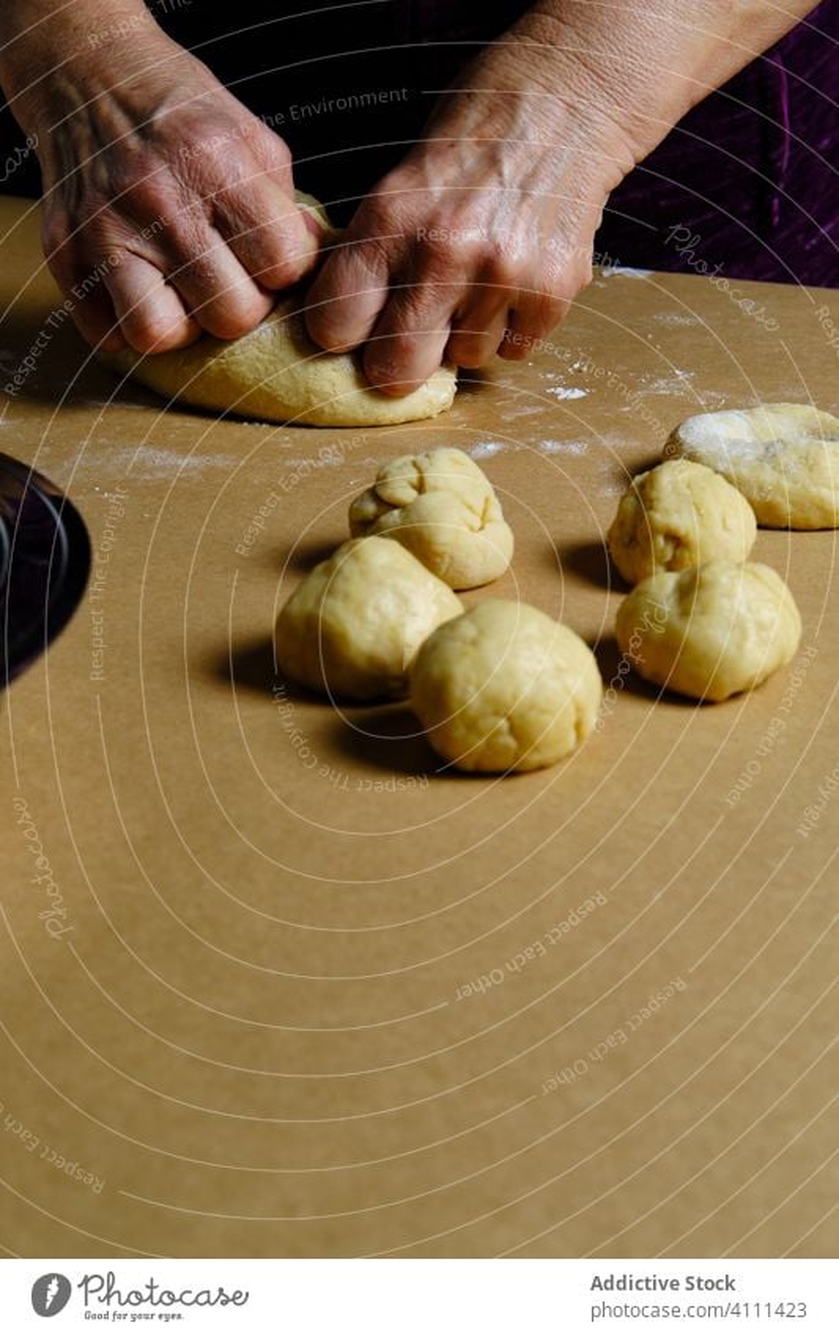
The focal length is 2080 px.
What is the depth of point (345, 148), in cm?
107.6
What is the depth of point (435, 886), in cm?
70.2
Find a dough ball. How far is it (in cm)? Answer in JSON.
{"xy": [282, 372], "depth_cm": 94.1}
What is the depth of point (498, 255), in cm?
91.9
